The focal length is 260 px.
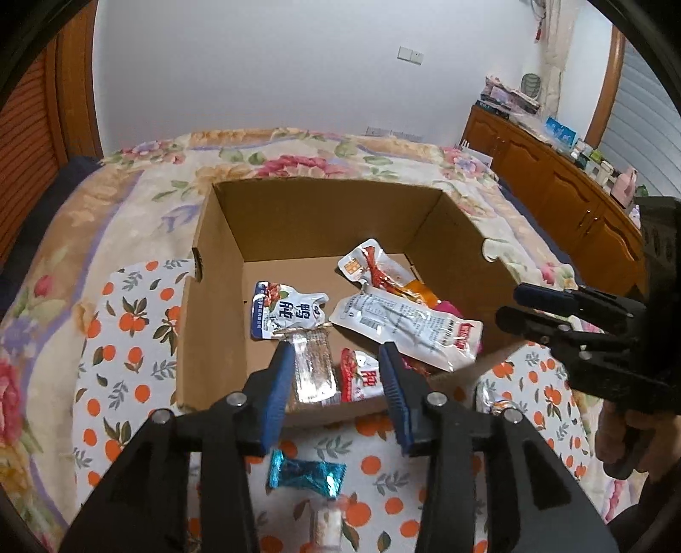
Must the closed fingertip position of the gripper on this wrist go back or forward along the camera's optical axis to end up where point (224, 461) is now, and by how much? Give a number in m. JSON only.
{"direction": "back", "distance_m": 0.081}

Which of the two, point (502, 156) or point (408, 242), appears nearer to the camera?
point (408, 242)

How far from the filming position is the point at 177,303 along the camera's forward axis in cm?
28.7

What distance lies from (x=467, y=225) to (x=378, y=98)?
151.7 cm

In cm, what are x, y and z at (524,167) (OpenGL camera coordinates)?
(110.8, 68.6, -115.5)

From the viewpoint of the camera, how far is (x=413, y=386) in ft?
0.277

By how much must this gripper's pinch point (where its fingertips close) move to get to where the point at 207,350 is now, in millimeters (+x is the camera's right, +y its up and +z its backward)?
(-94, -14, -37)

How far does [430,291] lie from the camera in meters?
0.332

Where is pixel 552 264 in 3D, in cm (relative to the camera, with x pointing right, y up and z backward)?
(61.7, 5.1, -56.5)

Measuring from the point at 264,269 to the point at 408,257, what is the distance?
224 mm

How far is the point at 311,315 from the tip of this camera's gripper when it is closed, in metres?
0.162

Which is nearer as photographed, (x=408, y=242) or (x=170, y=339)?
(x=170, y=339)

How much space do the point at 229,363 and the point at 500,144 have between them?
185.7 centimetres

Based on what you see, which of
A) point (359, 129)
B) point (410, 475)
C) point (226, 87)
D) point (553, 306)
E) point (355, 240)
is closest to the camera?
point (553, 306)

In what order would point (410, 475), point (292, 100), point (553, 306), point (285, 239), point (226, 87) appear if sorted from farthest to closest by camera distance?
point (292, 100)
point (226, 87)
point (285, 239)
point (410, 475)
point (553, 306)

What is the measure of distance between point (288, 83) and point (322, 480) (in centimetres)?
167.0

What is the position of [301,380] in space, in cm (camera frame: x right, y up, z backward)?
(-3.5, -9.3, -23.4)

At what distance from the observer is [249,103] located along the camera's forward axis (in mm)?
1200

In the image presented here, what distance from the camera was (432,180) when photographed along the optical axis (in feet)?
2.372

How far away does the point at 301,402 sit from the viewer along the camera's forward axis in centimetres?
22.3

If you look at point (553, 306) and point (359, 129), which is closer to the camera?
point (553, 306)

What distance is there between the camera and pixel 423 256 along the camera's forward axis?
0.379m

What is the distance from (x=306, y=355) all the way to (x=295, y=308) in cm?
6.2

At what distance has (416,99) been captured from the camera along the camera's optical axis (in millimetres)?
1374

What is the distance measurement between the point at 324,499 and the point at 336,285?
0.851ft

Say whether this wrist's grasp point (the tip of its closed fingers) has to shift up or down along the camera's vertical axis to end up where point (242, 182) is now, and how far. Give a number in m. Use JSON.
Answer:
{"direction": "up", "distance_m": 0.146}

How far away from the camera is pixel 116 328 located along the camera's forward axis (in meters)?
0.239
